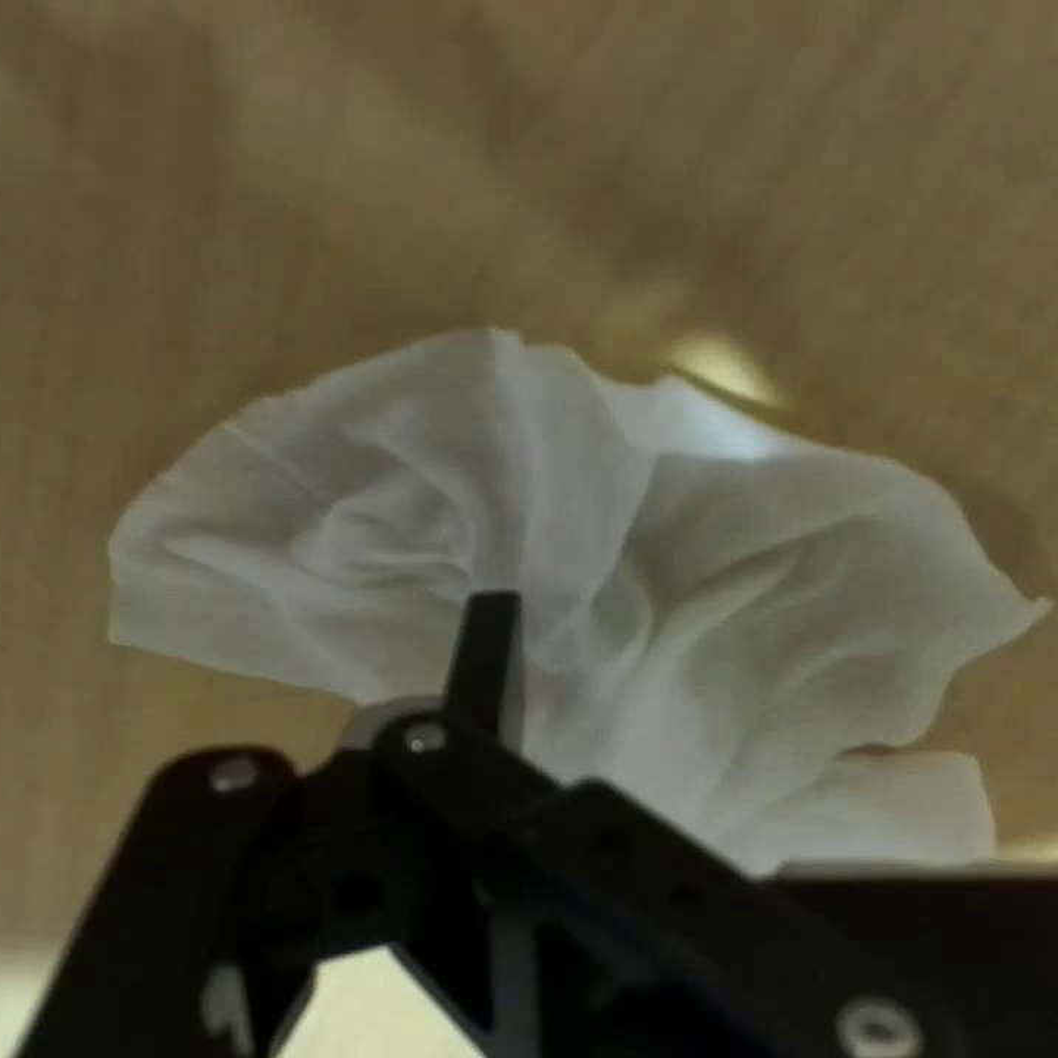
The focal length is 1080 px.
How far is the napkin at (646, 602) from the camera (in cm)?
17.7
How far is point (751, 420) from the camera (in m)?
0.157
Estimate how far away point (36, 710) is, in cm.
20.0
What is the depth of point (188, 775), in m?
0.106
